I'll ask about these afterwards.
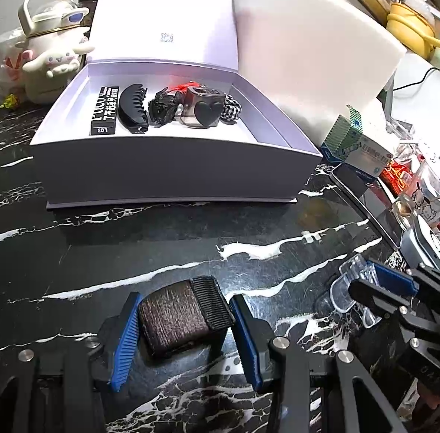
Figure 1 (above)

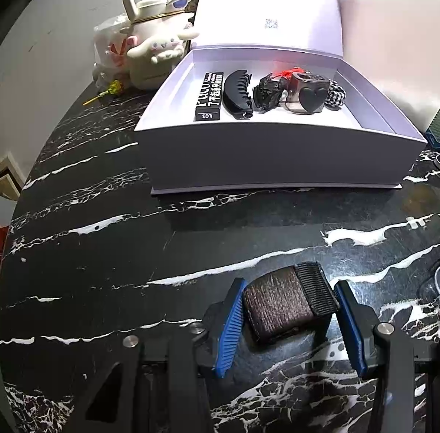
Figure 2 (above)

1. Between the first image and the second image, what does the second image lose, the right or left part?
right
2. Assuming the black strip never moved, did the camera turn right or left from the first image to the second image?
left
